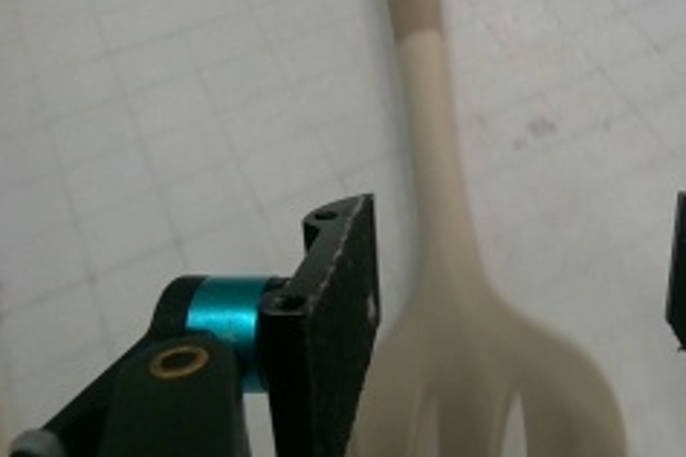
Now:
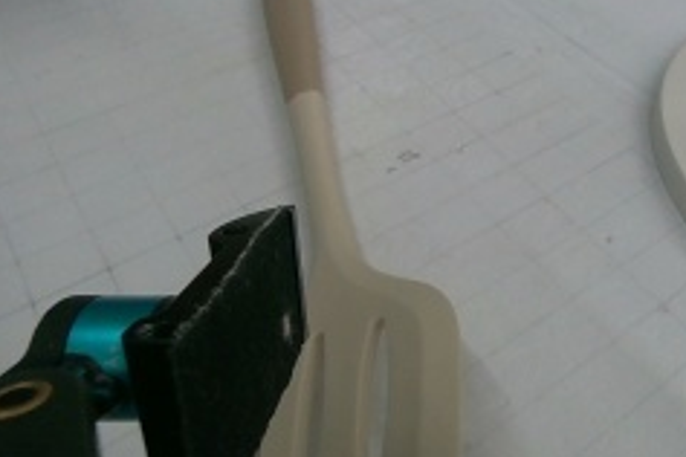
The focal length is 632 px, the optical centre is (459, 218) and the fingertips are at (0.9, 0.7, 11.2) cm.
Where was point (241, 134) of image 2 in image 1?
[339, 77]
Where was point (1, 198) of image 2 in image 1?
[61, 135]
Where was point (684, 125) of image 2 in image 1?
out of view
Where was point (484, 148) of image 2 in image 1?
[637, 126]
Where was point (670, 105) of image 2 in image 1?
out of view
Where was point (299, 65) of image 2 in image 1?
out of view
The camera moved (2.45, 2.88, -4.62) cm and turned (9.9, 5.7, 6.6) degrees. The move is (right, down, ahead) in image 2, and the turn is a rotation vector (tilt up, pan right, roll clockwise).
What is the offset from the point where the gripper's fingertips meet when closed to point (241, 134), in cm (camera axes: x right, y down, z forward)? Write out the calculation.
Match in image 1: (339, 77)
Lens distortion: small
Without the rotation = (339, 77) rotated by (-9.9, -5.7, -6.6) degrees = (266, 204)
Shift in y = 204 - 134 = 70 px
Pixels from centre = 204 - 218 = -14 px
Depth = (focal length * move down - pixels from centre * move ahead) / shift = (632 * 2.88 - (-14) * (-4.62)) / 70 = (1820.16 - 64.68) / 70 = 1755.48 / 70 = 25.1 cm
Right of the camera = (x - centre x) * depth / focal length = (241 - 459) * 25.1 / 632 = -8.7 cm
Down from the camera = (y - centre y) * depth / focal length = (134 - 218) * 25.1 / 632 = -3.3 cm
Offset = (right, down, depth) - fingertips = (-8.7, -3.3, 25.1) - (0.9, 0.7, 11.2) = (-9.6, -4.0, 13.9) cm
Would the fingertips close on that exact spot? no
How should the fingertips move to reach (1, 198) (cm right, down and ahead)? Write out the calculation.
Match in image 1: (61, 135)
Lens distortion: small
Without the rotation = (61, 135) rotated by (-9.9, -5.7, -6.6) degrees = (-33, 296)
Shift in y = 296 - 198 = 98 px
Pixels from centre = 296 - 218 = 78 px
Depth = (focal length * move down - pixels from centre * move ahead) / shift = (632 * 2.88 - 78 * (-4.62)) / 98 = (1820.16 - (-360.36)) / 98 = 2180.52 / 98 = 22.3 cm
Right of the camera ≈ -16.4 cm
Down from the camera ≈ -0.7 cm
Offset = (right, down, depth) - fingertips = (-16.4, -0.7, 22.3) - (0.9, 0.7, 11.2) = (-17.3, -1.4, 11.1) cm
Would the fingertips close on that exact spot? no
